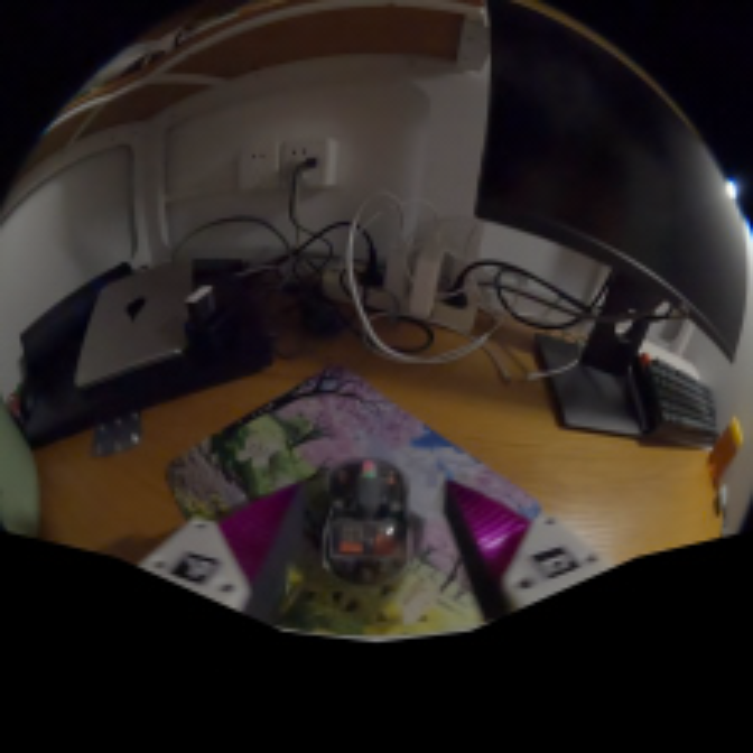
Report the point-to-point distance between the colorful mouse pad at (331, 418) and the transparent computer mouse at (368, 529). 13 centimeters
